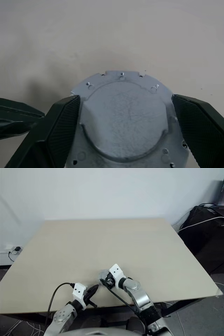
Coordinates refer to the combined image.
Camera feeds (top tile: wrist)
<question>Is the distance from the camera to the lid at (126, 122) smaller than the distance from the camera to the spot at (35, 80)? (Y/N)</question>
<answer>Y</answer>
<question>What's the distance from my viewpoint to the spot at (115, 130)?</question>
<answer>about 8 cm</answer>
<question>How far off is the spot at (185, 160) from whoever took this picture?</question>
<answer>about 7 cm</answer>
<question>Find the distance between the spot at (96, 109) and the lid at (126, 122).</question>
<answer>about 2 cm</answer>
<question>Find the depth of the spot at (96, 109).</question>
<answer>about 9 cm</answer>
